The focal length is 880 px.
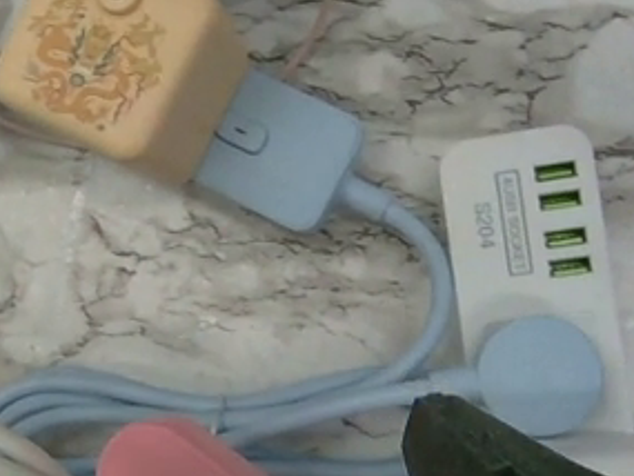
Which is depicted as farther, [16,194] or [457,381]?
[16,194]

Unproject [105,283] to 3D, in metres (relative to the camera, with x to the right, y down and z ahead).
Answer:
(-0.083, 0.018, 0.335)

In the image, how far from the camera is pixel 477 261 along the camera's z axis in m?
0.296

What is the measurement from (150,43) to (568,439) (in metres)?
0.169

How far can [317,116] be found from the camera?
30.3cm

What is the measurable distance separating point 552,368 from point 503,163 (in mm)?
70

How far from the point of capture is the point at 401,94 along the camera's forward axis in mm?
335

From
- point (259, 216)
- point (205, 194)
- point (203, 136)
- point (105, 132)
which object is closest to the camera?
point (105, 132)

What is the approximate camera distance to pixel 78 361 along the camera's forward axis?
0.333m

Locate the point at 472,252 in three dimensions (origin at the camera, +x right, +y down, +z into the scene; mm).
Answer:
(50, 5, 296)

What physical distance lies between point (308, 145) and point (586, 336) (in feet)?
0.354

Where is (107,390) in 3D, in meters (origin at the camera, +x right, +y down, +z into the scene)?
(-0.077, 0.056, 0.312)

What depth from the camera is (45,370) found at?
0.324 metres

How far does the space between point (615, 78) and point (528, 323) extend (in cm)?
10.8

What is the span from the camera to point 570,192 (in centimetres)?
29.6

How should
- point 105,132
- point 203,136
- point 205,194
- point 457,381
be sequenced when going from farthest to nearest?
point 205,194
point 203,136
point 457,381
point 105,132

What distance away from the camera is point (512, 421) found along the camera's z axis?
0.883 feet

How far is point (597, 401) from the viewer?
10.56 inches

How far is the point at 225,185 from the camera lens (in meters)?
0.305

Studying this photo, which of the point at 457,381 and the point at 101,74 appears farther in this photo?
the point at 457,381

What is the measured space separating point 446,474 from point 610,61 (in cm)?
23.6

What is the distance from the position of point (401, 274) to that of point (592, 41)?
0.107 meters
